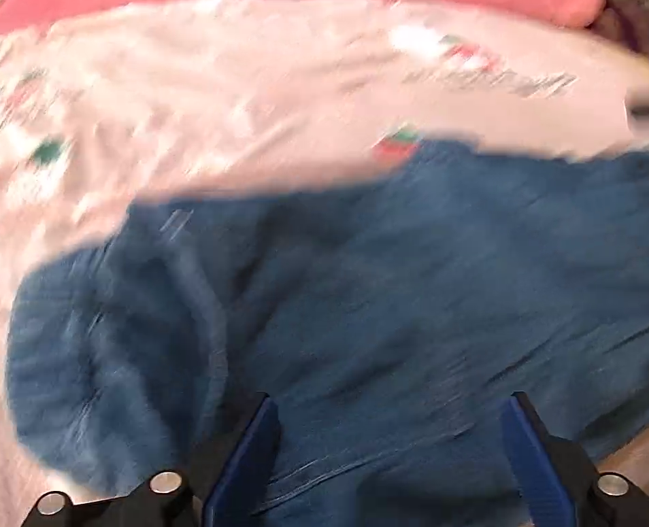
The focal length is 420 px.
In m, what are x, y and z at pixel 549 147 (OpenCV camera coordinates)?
(0.194, -0.107, 0.321)

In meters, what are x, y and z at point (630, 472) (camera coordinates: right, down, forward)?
(0.157, 0.108, 0.154)

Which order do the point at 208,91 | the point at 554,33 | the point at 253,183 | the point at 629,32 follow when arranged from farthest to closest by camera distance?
the point at 629,32 → the point at 554,33 → the point at 208,91 → the point at 253,183

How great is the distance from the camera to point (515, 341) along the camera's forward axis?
0.166 meters

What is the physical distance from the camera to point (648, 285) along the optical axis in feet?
0.624

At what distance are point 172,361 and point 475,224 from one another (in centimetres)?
16.1

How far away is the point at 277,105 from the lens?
0.337 metres

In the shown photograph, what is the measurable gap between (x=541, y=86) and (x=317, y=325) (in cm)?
44.1

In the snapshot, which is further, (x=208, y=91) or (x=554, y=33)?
(x=554, y=33)

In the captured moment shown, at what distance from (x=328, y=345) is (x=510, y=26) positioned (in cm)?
73.0

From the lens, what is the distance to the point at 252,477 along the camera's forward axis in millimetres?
88

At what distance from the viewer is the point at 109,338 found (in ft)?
0.452

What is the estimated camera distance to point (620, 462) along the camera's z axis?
0.504ft

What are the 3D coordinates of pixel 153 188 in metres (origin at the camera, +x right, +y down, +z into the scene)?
(-0.115, -0.051, 0.261)

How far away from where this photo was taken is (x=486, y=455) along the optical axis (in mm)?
131

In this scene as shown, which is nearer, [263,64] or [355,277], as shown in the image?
[355,277]

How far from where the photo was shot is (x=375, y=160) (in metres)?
0.293

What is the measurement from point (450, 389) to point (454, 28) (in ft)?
1.938

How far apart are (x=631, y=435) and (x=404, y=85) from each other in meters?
0.359

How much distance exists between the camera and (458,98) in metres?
0.374

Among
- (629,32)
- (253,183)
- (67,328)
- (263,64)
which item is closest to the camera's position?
(67,328)

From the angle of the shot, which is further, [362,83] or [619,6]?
[619,6]

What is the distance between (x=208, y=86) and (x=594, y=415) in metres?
0.391
